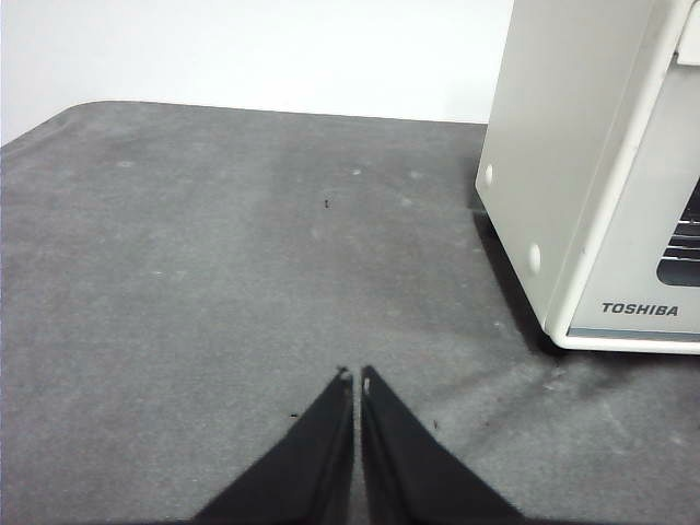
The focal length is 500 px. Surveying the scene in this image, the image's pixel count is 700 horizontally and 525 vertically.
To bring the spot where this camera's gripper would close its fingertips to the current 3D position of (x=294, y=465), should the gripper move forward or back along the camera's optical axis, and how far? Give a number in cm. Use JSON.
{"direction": "back", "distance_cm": 4.5}

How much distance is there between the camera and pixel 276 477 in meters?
0.075

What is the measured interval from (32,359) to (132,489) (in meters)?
0.111

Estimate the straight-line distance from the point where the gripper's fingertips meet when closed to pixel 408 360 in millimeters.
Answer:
174

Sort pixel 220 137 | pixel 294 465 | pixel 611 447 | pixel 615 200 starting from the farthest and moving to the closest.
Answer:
pixel 220 137, pixel 611 447, pixel 615 200, pixel 294 465

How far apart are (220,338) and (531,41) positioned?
26.9 centimetres

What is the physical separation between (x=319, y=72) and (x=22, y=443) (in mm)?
550

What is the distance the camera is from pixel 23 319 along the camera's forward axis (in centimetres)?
30.2

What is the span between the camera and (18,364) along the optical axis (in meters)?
0.272

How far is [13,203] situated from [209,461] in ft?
1.062

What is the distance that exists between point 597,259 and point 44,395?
286mm

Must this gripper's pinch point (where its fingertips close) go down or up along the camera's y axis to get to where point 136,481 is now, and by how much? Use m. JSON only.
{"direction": "down", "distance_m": 0.067}

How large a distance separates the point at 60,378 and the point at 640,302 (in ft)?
1.006

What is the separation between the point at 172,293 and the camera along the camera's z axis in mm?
331

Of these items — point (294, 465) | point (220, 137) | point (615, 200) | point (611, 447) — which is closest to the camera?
point (294, 465)

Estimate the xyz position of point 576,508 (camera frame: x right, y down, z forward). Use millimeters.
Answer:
(97, 109, 221)

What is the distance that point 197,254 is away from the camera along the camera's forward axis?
37.2cm

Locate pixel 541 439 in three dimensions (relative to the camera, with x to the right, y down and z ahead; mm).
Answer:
(92, 89, 251)

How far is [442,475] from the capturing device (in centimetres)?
7.4

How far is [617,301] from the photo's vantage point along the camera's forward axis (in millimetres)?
257

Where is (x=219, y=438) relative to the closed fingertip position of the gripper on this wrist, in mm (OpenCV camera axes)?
(-68, 55, 117)

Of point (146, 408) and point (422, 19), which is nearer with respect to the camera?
point (146, 408)

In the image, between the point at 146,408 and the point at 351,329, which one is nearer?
the point at 146,408

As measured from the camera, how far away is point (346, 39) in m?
0.634

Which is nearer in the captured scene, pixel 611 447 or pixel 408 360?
pixel 611 447

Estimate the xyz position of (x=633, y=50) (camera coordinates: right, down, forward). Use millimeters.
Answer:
(112, -87, 203)

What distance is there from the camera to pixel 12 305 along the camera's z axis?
31.2 centimetres
